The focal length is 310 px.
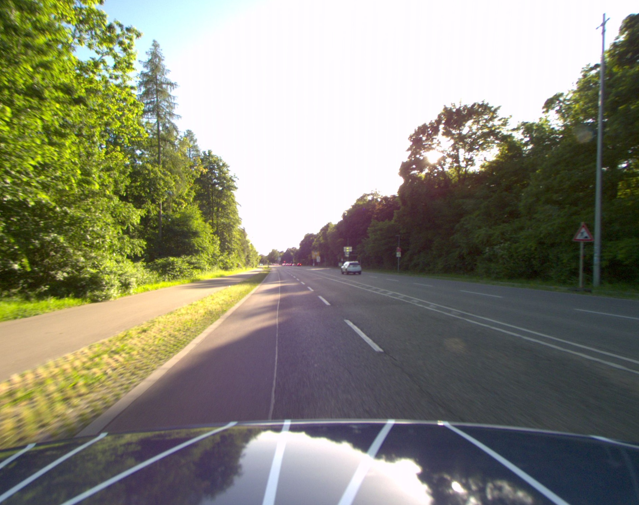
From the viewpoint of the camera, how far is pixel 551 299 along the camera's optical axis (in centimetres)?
1290

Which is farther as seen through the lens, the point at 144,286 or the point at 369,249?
the point at 369,249

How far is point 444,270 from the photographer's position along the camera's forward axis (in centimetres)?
3428

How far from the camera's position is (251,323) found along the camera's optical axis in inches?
336

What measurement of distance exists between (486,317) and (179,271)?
21.0 m

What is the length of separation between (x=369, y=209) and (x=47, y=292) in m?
70.2

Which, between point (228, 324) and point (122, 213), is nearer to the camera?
point (228, 324)

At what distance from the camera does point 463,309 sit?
1073cm

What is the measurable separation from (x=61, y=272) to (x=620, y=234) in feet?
90.1

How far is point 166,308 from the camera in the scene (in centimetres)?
1125

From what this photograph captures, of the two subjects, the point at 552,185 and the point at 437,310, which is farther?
the point at 552,185

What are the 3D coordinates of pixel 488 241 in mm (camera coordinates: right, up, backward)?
(13078, 823, -25805)

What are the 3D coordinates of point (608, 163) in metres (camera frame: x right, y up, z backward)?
(17.72, 5.46, -21.39)

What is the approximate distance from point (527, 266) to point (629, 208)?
5.79 meters

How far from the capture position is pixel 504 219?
28674 mm

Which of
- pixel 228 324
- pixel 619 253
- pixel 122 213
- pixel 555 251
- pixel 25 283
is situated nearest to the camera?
pixel 228 324

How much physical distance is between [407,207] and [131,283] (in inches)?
1198

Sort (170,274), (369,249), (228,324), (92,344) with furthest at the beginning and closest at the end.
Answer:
(369,249) > (170,274) > (228,324) > (92,344)

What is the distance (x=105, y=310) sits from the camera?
1043 centimetres

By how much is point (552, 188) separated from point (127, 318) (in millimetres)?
26791

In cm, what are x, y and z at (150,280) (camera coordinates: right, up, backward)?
(-1109, -184, -1881)

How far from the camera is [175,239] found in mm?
31561

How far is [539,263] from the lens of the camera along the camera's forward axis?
21501 millimetres
